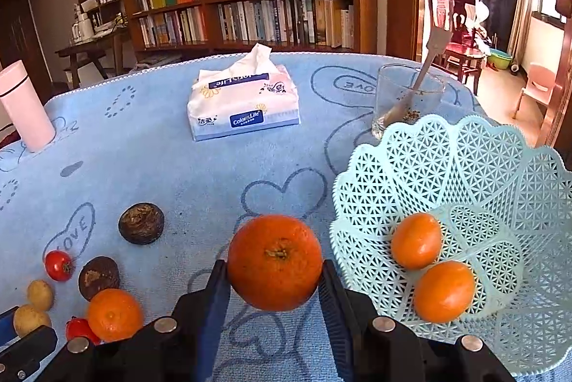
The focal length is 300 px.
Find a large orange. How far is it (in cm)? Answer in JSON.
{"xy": [274, 262], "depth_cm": 10.4}
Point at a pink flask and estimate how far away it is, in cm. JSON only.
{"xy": [23, 104], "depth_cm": 34.8}
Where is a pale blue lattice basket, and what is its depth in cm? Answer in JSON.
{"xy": [494, 167], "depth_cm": 21.0}
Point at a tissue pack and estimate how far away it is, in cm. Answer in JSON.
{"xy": [244, 102], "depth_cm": 31.9}
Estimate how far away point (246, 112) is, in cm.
32.3
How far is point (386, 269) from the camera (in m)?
0.19
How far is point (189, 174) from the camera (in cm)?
29.5
